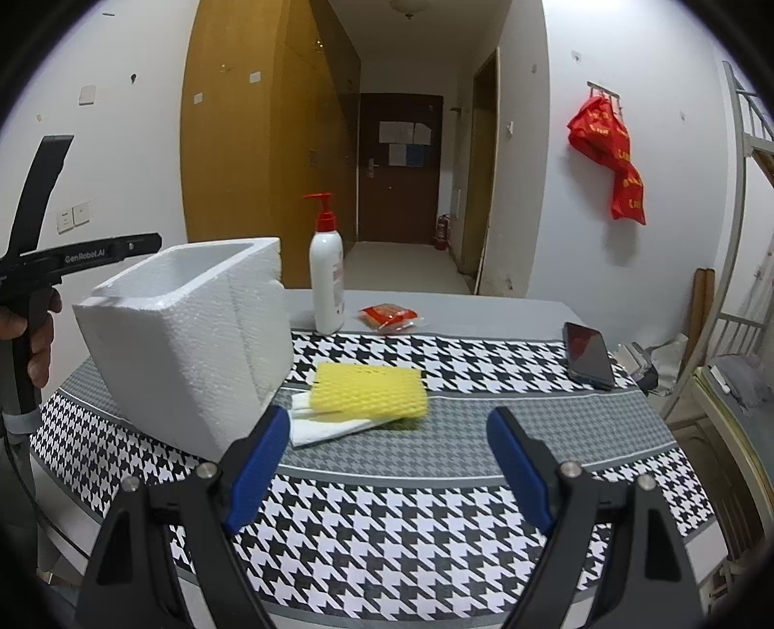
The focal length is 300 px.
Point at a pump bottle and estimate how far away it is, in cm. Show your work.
Position in the image: (327, 281)
Opposite edges: (308, 264), (343, 262)
Size in the image = sqrt((343 - 308)^2 + (264 - 262)^2) = 35 px
Physical size: about 4.8 cm
Distance from the camera = focal length * physical size / size in the image = 300 * 4.8 / 35 = 41.1 cm
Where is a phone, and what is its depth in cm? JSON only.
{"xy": [588, 356], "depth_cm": 36.6}
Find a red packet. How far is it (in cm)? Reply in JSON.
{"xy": [390, 317], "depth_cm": 42.9}
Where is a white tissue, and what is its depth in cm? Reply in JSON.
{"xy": [320, 428], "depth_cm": 26.1}
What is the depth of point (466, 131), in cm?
240.9
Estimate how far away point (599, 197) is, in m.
1.019
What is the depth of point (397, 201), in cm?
353.2
